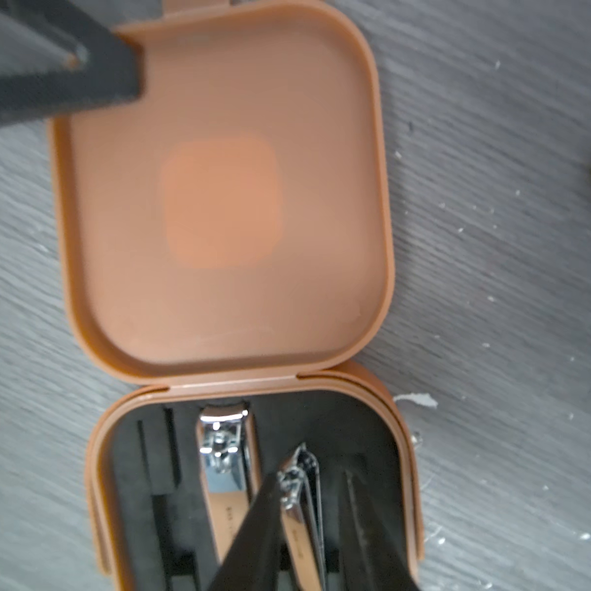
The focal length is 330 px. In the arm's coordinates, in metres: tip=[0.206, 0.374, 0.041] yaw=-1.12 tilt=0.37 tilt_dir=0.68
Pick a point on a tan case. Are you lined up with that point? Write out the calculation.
Tan case: pixel (220, 307)
Spot straight below the gripper: (328, 466)
Error right in the picture ≈ -0.038 m
Error up in the picture ≈ 0.045 m
Picture right, in the arm's axes = (cos(yaw), sin(yaw)) = (cos(-1.12), sin(-1.12)) = (0.436, -0.900)
Picture up, in the arm's axes = (-sin(yaw), cos(yaw)) = (0.900, 0.436)
Move = error right × picture right + error up × picture up = -0.038 × (0.436, -0.900) + 0.045 × (0.900, 0.436) = (0.024, 0.054) m
New position = tip + move = (0.206, 0.374) + (0.024, 0.054) = (0.230, 0.428) m
Length of the move = √(0.024² + 0.054²) = 0.059 m
Lined up (within 0.02 m)? 0.059 ≥ 0.02, so no
